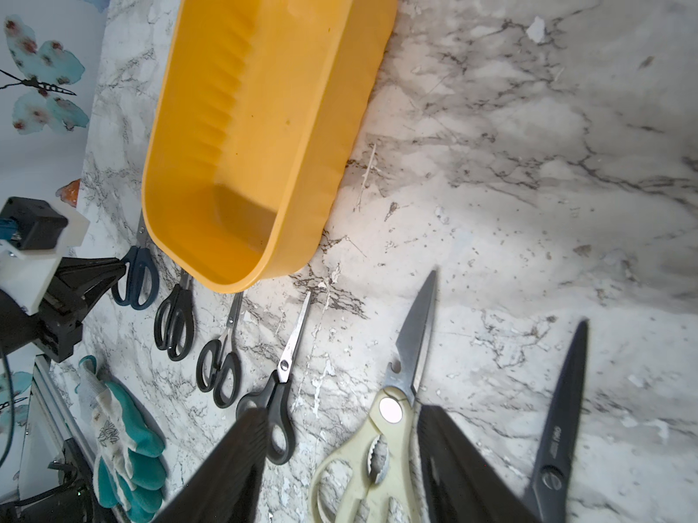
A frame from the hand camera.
Question: Please tell me the depth of the spot at x=600, y=133 as seen from the camera. (in centimeters) Reply in plain English.
Answer: Relative to the camera, the spot at x=600, y=133 sits at a depth of 15.3 cm.

Question: Estimate depth: the cream-handled shears located at x=385, y=434. (in centimeters) Reply in plain English.
Answer: From the lens, the cream-handled shears located at x=385, y=434 are about 19.3 cm away.

Question: In terms of distance from the camera, does the storage box located at x=203, y=118 exceed the black-bladed scissors located at x=560, y=407? (yes/no)
Answer: Yes.

Question: Find the difference in distance from the camera, the spot at x=138, y=127 versus the spot at x=349, y=199. (in centimeters) Reply in plain English.
Answer: The distance from the camera to the spot at x=138, y=127 exceeds that to the spot at x=349, y=199 by 15.3 cm.

Question: Camera-to-spot at x=304, y=32 range? (in centimeters) Reply in plain English.
Answer: The spot at x=304, y=32 sits 24.0 cm from the camera.

Question: Check whether the distance from the camera to the spot at x=480, y=207 exceeds 7 cm. (yes/no)
Answer: Yes.

